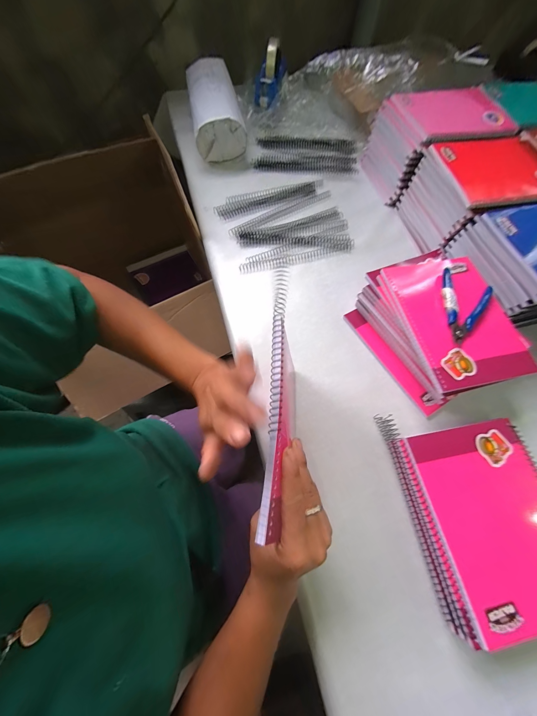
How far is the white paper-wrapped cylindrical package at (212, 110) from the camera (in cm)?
60.1
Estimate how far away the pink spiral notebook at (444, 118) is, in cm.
49.9
